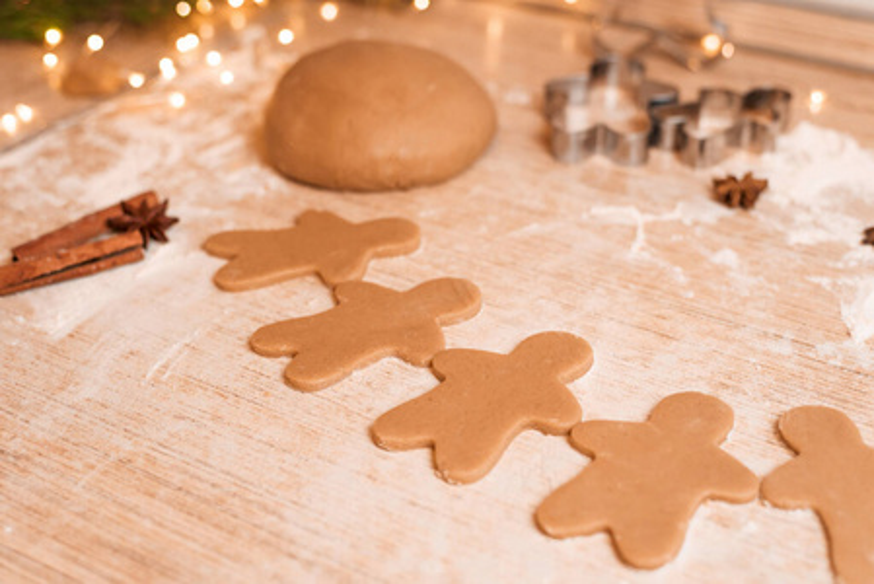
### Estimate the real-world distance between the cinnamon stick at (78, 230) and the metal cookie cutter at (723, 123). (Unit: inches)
12.8 in

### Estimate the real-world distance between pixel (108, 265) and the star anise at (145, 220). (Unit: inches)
1.1 in

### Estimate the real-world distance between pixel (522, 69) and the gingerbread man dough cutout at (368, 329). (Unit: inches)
10.5 in

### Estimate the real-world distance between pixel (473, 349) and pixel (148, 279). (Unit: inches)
5.9 in

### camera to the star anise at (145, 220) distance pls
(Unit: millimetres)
599 mm

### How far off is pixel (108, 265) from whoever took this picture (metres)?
0.586 m

